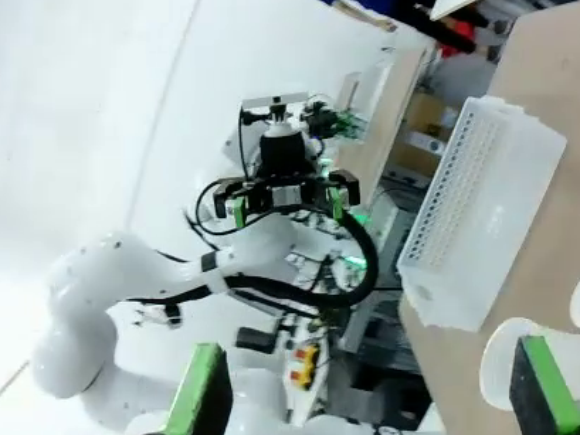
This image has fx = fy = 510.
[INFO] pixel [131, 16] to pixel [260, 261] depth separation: 3.4 m
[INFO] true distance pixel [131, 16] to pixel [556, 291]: 4.4 m
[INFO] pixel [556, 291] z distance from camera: 0.5 m
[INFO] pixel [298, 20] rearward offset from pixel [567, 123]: 3.6 m
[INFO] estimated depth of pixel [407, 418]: 2.2 m
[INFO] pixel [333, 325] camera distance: 2.0 m
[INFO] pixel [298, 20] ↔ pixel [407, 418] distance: 3.3 m
